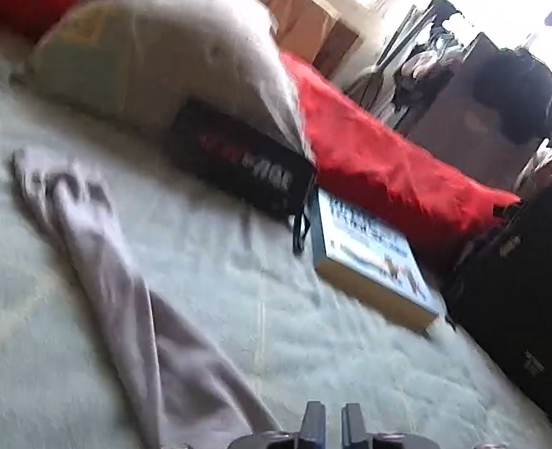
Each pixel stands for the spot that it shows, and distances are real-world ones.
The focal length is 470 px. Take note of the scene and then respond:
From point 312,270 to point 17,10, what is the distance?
63.0 centimetres

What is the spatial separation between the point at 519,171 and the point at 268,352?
1.913m

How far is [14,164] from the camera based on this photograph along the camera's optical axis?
1.188 feet

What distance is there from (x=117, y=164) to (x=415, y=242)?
572 mm

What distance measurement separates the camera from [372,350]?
45.2 centimetres

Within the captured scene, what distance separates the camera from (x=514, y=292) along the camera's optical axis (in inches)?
27.32

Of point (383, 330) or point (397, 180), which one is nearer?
point (383, 330)

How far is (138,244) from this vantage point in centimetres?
37.8

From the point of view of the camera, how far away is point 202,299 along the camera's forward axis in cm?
36.1

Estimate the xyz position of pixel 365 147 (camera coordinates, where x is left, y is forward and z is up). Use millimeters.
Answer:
(-178, 932, 160)

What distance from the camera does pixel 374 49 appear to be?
2098mm

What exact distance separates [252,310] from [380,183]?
509 millimetres

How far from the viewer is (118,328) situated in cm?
26.9

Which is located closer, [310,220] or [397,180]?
[310,220]

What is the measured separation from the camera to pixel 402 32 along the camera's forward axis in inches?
77.90

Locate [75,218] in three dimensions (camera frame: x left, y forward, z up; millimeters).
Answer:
(153, 333, 9)

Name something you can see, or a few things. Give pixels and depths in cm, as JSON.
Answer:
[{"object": "book", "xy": [372, 263], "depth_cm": 61.4}, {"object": "grey trouser leg", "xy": [135, 282], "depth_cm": 30.3}, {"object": "black pouch", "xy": [240, 164], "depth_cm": 59.2}, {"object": "grey pillow", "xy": [166, 45], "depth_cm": 59.6}]
